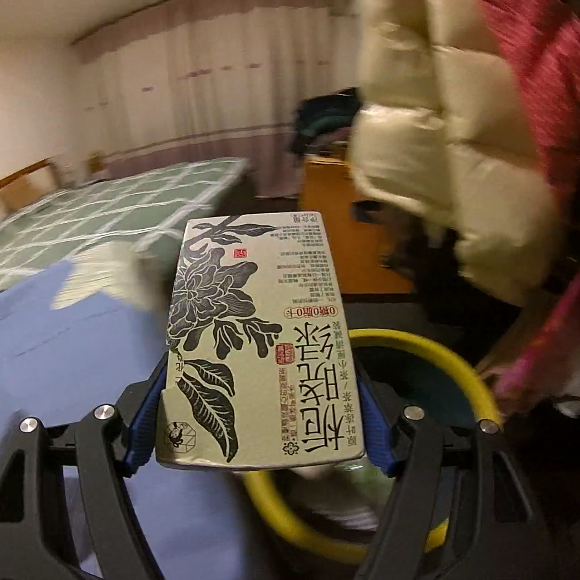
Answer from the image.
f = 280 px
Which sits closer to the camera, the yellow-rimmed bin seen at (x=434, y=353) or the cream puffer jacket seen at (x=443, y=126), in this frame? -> The cream puffer jacket is closer to the camera.
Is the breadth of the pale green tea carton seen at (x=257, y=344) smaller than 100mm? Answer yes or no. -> Yes.
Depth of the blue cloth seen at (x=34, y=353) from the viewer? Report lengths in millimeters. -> It's 222mm away.
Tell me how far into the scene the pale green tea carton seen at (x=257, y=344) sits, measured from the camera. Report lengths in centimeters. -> It's about 10.2cm away.
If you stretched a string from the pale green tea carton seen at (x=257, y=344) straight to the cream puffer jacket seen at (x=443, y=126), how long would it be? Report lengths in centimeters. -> Around 23.6cm, point to point.
